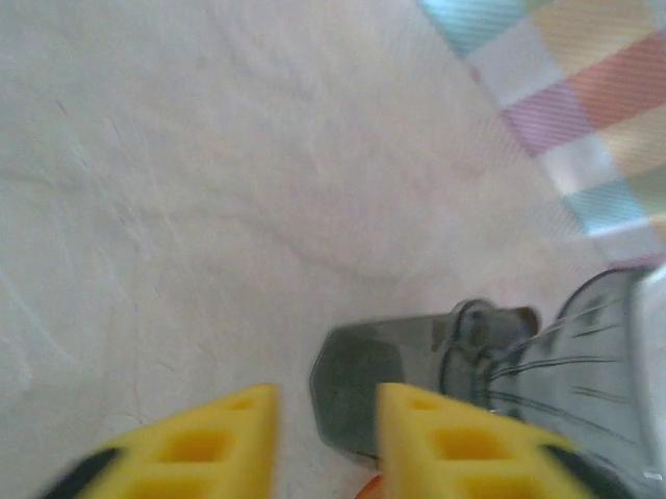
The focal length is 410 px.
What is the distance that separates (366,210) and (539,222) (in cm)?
32.4

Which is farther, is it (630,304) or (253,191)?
(253,191)

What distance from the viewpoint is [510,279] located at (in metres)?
0.446

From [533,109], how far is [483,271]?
24.2cm

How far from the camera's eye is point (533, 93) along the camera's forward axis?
1.612ft

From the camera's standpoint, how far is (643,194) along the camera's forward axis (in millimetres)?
553

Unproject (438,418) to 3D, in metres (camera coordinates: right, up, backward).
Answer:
(0.020, -0.030, -0.072)

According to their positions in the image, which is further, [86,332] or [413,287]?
[413,287]

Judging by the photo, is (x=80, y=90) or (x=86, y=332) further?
(x=80, y=90)

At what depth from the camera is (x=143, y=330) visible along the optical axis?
196 millimetres

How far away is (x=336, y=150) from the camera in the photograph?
1.021 feet

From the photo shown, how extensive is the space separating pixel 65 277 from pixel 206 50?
16.1 cm

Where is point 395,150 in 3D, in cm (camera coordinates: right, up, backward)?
(6.1, 8.9, -36.1)

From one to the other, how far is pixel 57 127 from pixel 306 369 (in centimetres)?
18.5

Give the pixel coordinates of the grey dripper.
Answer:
(395,379)

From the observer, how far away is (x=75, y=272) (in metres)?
0.183

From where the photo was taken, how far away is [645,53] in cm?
42.1

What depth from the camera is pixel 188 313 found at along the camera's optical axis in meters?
0.212
